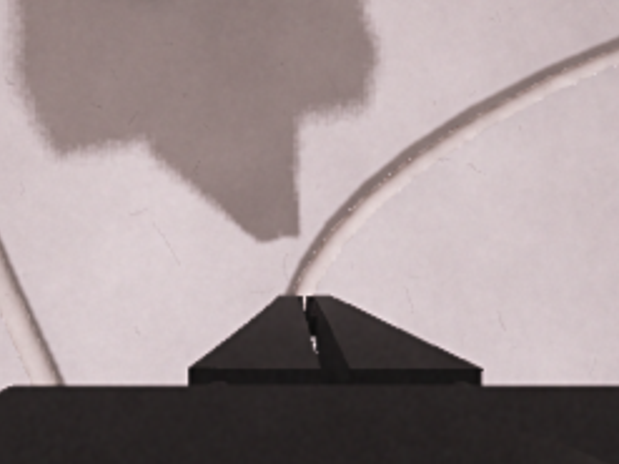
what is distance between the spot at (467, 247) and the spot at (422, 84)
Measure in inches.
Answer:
2.4
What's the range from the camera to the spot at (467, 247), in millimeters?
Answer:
205
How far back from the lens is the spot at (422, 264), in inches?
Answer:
7.9
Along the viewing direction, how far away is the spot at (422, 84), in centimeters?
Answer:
20.4
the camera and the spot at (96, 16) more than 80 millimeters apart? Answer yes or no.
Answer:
Yes.
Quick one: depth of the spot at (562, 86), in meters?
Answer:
0.215
